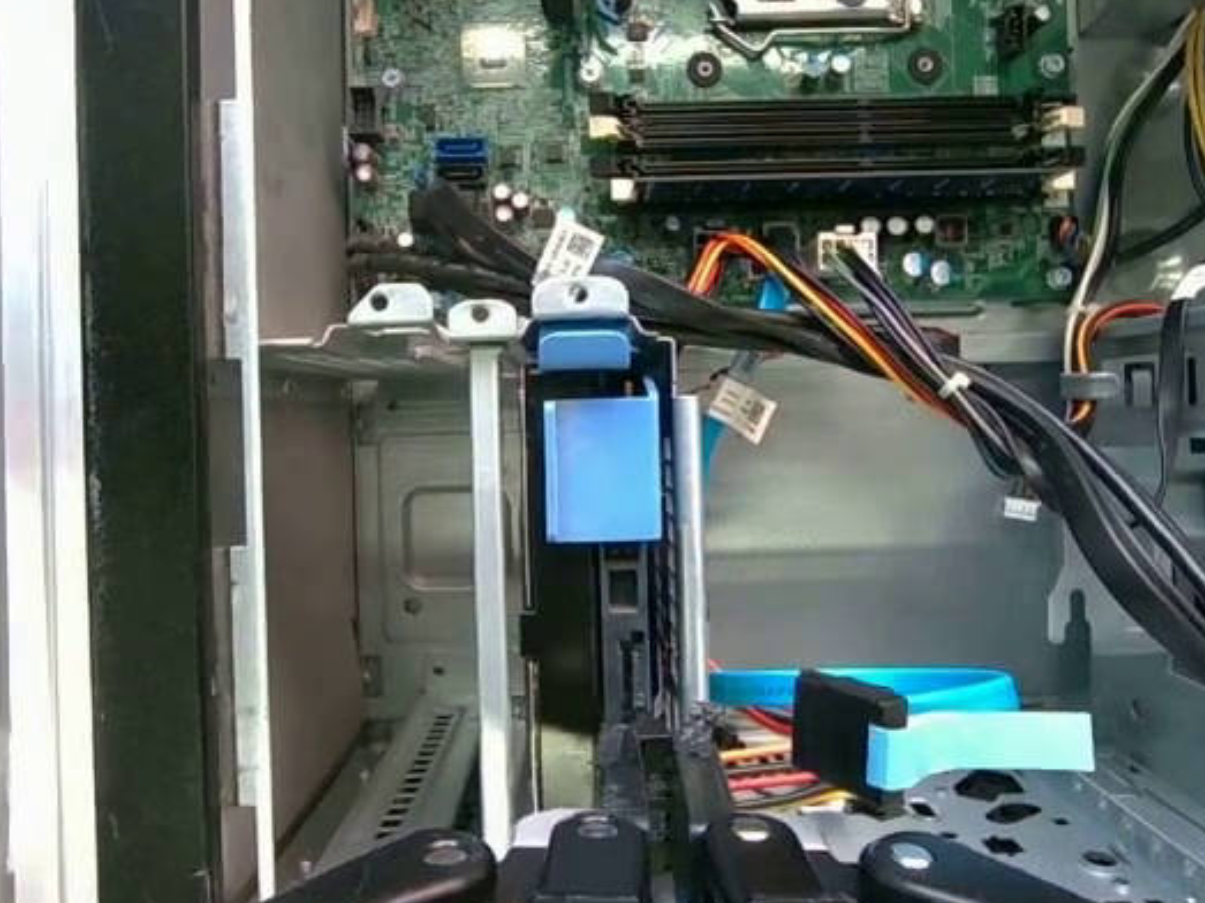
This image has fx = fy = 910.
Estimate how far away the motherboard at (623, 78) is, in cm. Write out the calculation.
Physical size ≈ 24.5 cm
Endpoints: (349, 78), (1070, 78)
Size in the image = 1070 - 349 = 721 px
Depth = focal length · physical size / size in the image = 910 · 24.5 / 721 = 30.9 cm
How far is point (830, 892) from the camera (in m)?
0.096
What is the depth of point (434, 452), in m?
0.320
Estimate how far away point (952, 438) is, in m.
0.325
